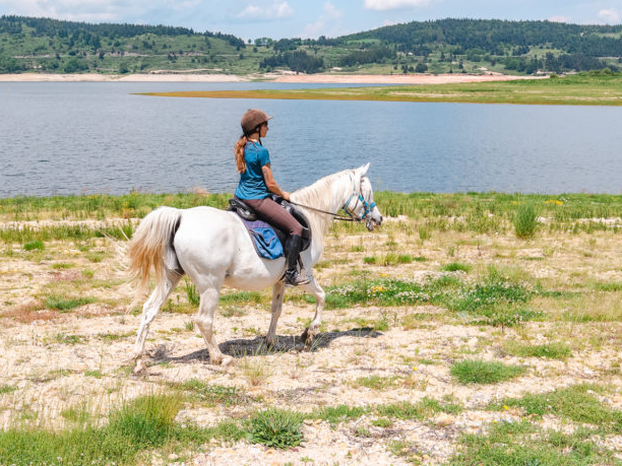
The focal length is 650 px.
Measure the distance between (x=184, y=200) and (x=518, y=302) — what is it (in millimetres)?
18560

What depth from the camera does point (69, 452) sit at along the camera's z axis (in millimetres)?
6779

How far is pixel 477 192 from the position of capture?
3815cm

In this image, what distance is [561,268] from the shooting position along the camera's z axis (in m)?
17.9

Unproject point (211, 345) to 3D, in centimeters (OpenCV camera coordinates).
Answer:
(-154, 174, 1030)

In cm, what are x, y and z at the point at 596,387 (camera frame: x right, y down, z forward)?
(390, 209, 932)

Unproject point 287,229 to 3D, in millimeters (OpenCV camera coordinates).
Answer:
(-392, -59, 10618)

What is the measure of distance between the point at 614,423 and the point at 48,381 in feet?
24.1

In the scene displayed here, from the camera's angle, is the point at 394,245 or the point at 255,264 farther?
the point at 394,245

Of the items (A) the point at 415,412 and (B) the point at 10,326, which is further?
(B) the point at 10,326

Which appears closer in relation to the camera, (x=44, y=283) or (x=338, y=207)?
(x=338, y=207)

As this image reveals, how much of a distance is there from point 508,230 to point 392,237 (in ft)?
14.6

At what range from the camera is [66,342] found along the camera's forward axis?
439 inches

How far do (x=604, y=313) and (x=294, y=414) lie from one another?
24.8 feet

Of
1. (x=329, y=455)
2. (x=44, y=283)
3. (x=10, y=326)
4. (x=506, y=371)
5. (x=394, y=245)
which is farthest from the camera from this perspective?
(x=394, y=245)

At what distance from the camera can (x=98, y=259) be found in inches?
726

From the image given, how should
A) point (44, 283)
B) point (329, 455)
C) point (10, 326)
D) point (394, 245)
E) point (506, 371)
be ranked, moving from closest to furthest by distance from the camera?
1. point (329, 455)
2. point (506, 371)
3. point (10, 326)
4. point (44, 283)
5. point (394, 245)

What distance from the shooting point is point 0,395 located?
8568 millimetres

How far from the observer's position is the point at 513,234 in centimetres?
2303

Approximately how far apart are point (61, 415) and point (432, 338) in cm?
641

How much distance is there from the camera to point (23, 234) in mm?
21137

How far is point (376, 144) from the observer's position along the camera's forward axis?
65.0 meters

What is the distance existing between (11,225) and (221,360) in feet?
52.4
